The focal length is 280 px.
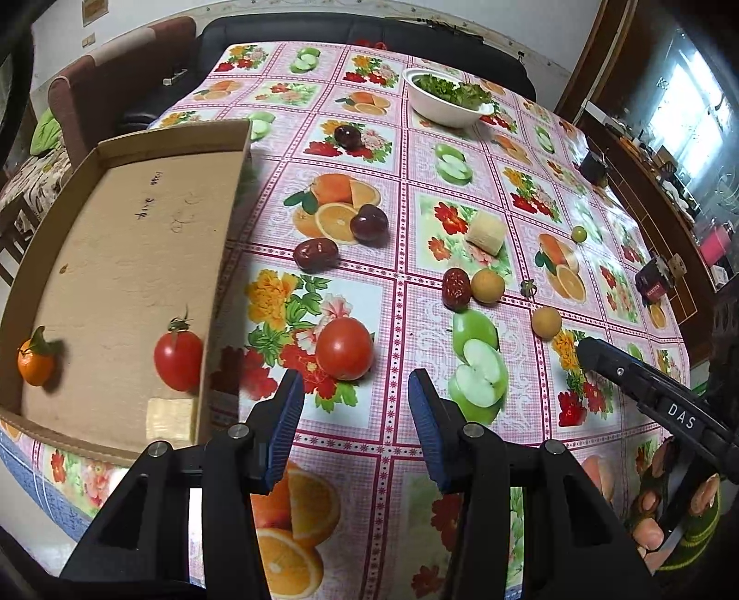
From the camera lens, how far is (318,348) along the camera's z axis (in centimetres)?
15.2

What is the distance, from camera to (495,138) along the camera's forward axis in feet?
1.222

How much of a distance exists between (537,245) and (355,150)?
22.4cm

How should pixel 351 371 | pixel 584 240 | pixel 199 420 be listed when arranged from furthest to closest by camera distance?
pixel 584 240 > pixel 351 371 > pixel 199 420

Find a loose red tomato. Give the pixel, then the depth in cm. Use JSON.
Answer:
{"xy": [344, 349], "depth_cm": 14.7}

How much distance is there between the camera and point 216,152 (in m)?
0.249

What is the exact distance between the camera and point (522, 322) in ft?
0.673

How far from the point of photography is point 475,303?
207 mm

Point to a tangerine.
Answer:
(36,363)

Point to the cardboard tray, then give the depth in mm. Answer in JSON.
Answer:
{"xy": [176, 136], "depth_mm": 221}

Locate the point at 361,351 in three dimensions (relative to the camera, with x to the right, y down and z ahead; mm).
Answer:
(3, 26, 150)

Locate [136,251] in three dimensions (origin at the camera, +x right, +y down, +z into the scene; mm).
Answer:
(-173, -41, 174)

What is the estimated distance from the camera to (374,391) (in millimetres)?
163

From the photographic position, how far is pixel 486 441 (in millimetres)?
70

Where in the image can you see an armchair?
[116,88]

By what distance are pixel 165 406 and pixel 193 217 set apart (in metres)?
0.155

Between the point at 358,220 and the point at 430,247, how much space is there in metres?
0.066

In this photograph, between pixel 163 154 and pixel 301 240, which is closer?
pixel 301 240

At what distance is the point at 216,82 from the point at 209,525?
569 mm

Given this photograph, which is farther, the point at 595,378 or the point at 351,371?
the point at 595,378

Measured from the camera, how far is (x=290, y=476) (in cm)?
13.1
